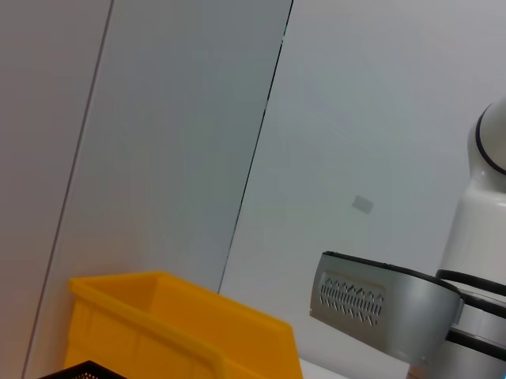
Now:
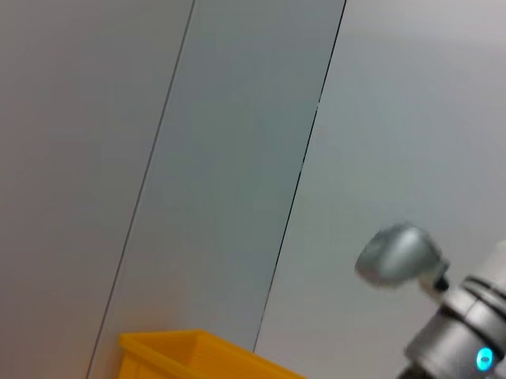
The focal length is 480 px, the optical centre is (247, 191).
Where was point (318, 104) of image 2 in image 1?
[284, 29]
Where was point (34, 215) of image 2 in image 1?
out of view
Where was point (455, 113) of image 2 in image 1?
[429, 38]
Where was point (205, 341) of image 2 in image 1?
[165, 282]
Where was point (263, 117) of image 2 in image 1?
[224, 40]
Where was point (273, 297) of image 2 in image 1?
[239, 235]
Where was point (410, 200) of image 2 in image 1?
[380, 132]
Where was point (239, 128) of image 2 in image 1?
[198, 52]
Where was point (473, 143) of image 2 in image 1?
[447, 70]
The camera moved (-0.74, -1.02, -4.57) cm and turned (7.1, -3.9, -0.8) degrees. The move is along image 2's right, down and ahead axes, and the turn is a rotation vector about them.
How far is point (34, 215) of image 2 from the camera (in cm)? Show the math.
Match in image 1: out of view, so can't triangulate
Depth ≈ 40.7 cm
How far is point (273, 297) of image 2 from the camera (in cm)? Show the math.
Match in image 1: (239, 235)
Lens distortion: small
Without the rotation = (239, 235) rotated by (-7.1, 3.9, 0.8) degrees = (271, 296)
Shift in x = 271 − 273 = -2 px, too small to triangulate
Depth ≈ 85.2 cm
